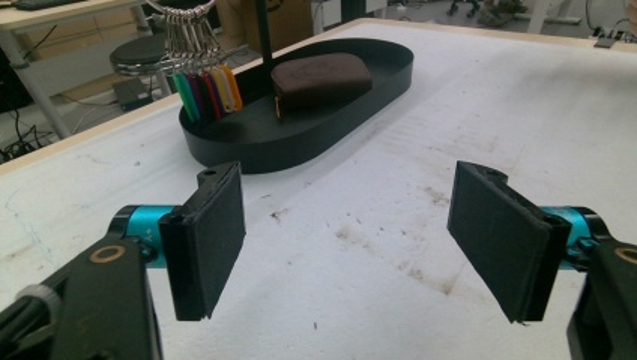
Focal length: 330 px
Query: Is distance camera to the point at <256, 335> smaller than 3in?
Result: no
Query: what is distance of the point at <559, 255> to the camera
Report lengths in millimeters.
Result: Its depth is about 69mm.
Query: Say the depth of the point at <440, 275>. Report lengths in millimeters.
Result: It's about 181mm away.
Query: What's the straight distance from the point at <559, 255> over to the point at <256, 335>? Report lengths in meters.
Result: I'd say 0.137m.
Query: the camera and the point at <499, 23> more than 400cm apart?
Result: no
